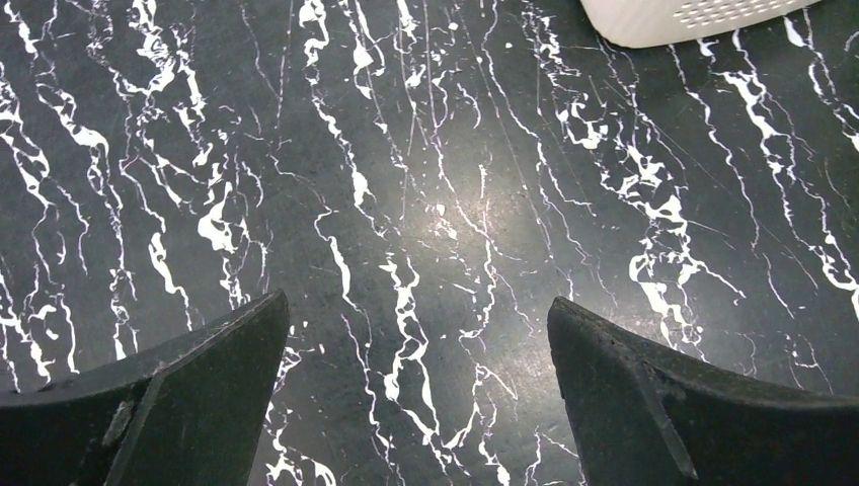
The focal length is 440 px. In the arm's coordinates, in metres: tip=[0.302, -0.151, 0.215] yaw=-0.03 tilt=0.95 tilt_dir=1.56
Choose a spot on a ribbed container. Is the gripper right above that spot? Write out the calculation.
Ribbed container: at (636, 22)
Spot straight below the gripper: (427, 290)
Error right in the image ≈ 0.152 m
Error up in the image ≈ 0.195 m
Image right, in the arm's axes = (cos(yaw), sin(yaw)) = (cos(-0.03), sin(-0.03)) = (1.000, -0.030)
Image up, in the arm's axes = (-sin(yaw), cos(yaw)) = (0.030, 1.000)
Move = error right · image right + error up · image up = 0.152 · (1.000, -0.030) + 0.195 · (0.030, 1.000) = (0.158, 0.190) m
Goal = tip + move = (0.302, -0.151) + (0.158, 0.190) = (0.460, 0.039) m
Distance to move = √(0.158² + 0.190²) = 0.247 m
Lined up (within 0.02 m)? 0.247 ≥ 0.02, so no
